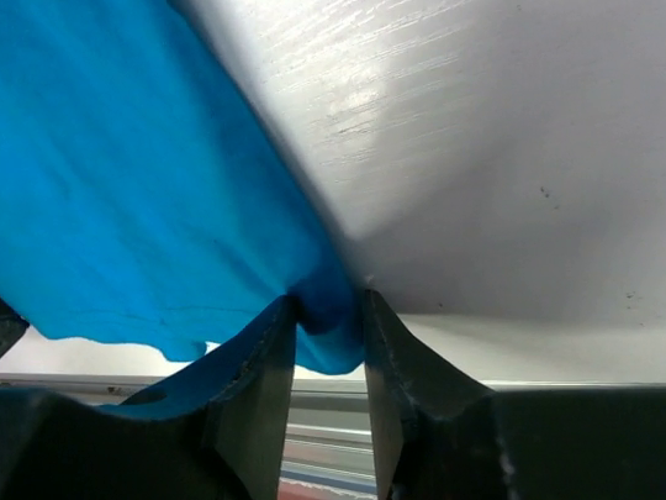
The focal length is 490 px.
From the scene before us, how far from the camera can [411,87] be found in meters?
0.097

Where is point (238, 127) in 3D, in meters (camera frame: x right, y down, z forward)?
(-0.023, -0.029, 0.118)

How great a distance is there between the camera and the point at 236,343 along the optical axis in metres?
0.104

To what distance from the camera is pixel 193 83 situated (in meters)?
0.111

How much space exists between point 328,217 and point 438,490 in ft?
0.294

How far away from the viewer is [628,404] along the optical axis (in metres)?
0.033

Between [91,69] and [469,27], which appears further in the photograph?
[91,69]

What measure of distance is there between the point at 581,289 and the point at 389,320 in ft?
0.156

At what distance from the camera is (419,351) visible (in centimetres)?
9.7

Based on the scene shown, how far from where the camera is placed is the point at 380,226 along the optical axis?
129 millimetres

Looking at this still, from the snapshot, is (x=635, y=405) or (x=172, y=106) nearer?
(x=635, y=405)

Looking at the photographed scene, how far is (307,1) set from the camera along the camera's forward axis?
0.306 feet

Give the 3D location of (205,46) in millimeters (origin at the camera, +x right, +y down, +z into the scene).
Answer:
(-28, -45, 108)

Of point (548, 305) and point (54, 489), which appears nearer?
point (54, 489)

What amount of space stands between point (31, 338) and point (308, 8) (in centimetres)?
33.3

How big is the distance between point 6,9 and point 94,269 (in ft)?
0.350

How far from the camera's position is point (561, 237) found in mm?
108

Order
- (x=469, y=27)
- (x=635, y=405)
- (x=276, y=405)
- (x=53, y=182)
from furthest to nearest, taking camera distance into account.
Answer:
(x=53, y=182), (x=276, y=405), (x=469, y=27), (x=635, y=405)

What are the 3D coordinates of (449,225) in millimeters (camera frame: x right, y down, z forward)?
(29, -6, 119)

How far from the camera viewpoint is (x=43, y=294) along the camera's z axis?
0.244 meters

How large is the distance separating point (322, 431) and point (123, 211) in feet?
0.483

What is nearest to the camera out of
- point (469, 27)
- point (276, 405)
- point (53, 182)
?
point (469, 27)

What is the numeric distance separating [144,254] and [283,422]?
0.275ft
